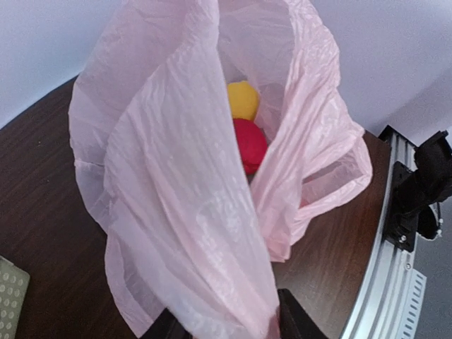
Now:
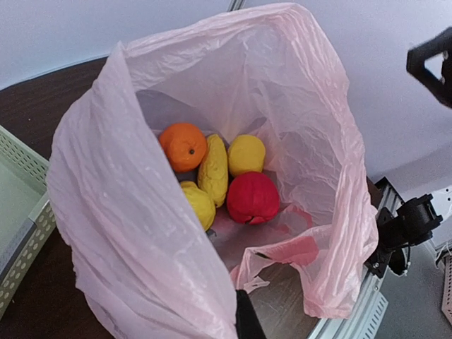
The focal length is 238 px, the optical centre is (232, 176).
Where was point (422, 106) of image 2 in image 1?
[405, 31]
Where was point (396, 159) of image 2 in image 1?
[394, 102]
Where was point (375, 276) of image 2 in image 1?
[404, 251]
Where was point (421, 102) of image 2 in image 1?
[402, 27]
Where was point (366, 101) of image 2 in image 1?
[339, 45]
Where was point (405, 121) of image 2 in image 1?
[390, 54]
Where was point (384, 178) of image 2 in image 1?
[387, 126]
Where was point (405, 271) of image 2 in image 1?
[439, 231]
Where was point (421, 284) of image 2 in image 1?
out of view
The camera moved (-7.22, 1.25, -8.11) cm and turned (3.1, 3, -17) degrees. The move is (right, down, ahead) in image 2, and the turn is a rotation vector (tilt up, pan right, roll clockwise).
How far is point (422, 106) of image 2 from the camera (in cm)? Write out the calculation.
In image 1: (405, 31)
Lens distortion: too large to triangulate
Depth: about 44.0 cm
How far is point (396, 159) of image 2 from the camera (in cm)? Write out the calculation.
In image 1: (394, 102)
Lens distortion: too large to triangulate
Depth: about 54.6 cm
